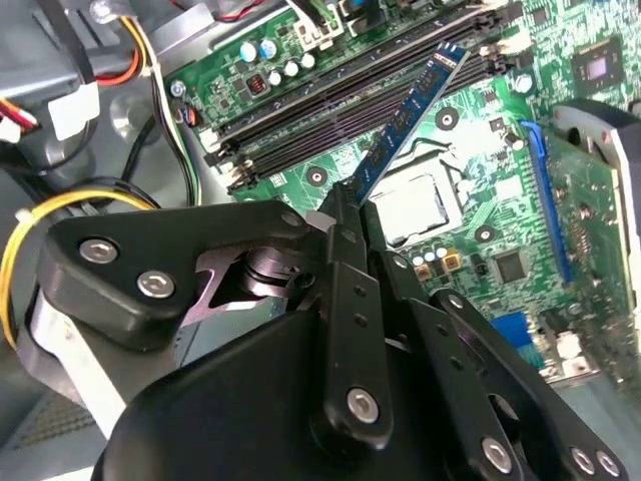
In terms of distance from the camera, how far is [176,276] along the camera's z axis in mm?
78

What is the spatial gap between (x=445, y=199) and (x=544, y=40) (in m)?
0.088

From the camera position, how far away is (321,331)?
8.3 cm

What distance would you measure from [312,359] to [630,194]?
0.141 metres

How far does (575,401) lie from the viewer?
0.226m

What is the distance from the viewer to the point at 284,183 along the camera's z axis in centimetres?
22.8

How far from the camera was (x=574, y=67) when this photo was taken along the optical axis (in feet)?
0.619

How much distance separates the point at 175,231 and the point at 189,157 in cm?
14.4

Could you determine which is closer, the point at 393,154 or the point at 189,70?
the point at 393,154

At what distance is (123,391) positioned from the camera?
0.065m

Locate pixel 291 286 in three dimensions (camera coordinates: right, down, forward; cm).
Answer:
(-0.8, 1.4, 11.6)

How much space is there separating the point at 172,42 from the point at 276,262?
0.148 meters

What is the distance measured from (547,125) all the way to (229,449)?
8.37 inches

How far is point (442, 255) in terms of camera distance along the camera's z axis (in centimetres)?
23.7

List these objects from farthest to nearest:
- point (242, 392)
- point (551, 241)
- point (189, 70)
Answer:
point (551, 241), point (189, 70), point (242, 392)

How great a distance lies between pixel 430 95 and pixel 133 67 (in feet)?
0.429

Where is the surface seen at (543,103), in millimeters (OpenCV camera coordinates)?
(113, -67, 198)

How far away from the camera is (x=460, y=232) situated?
23.7cm

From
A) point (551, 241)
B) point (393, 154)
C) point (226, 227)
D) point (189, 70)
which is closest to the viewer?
point (226, 227)

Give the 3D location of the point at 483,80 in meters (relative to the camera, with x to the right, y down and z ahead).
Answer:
(0.081, -0.077, 0.194)

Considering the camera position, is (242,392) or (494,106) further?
(494,106)

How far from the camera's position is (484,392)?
8.1 cm
